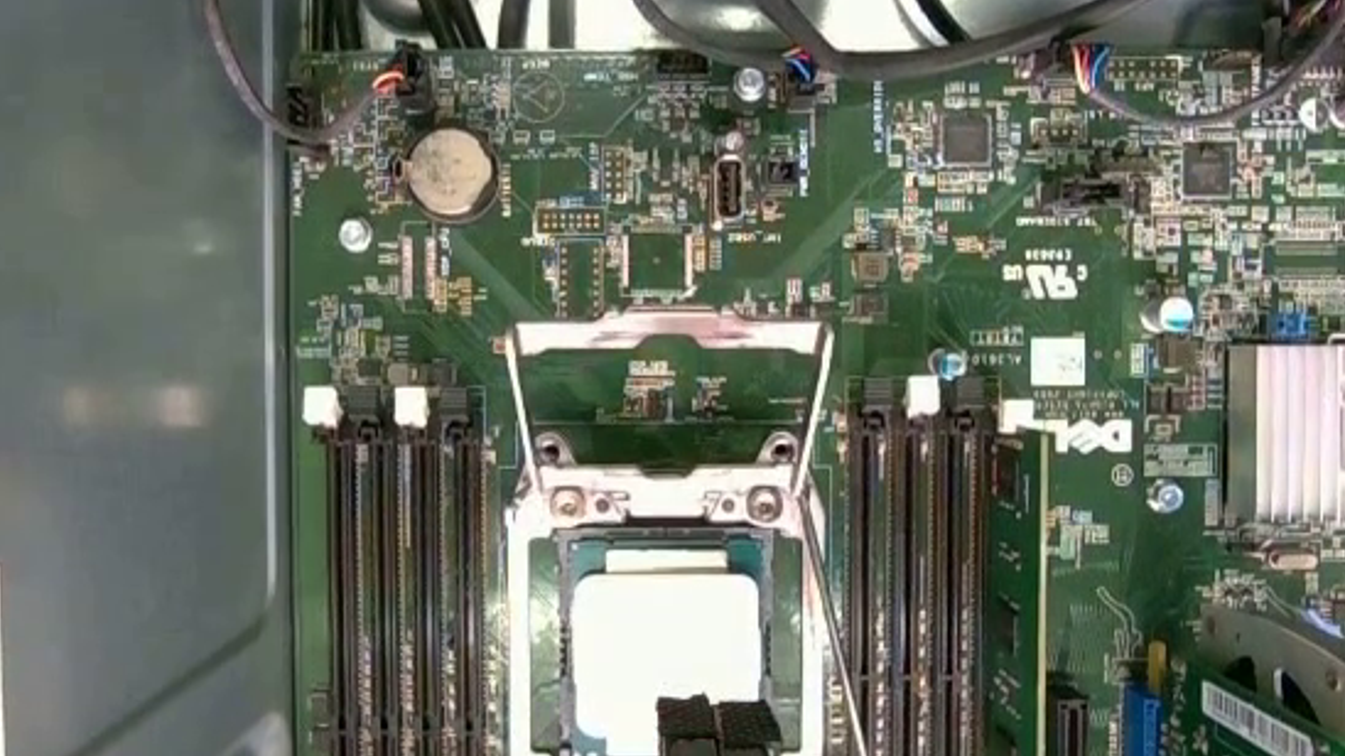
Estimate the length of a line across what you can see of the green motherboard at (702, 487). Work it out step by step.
Physical size: about 22.7 cm
Edges: (294, 481), (1237, 497)
Size in the image = sqrt((1237 - 294)^2 + (497 - 481)^2) = 943 px
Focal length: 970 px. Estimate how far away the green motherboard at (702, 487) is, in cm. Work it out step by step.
Distance from the camera = focal length * physical size / size in the image = 970 * 22.7 / 943 = 23.3 cm
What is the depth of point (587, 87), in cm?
23.2
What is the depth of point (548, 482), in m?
0.222
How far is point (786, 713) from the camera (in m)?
0.234
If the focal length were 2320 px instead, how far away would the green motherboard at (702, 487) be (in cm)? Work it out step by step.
Distance from the camera = focal length * physical size / size in the image = 2320 * 22.7 / 943 = 55.8 cm
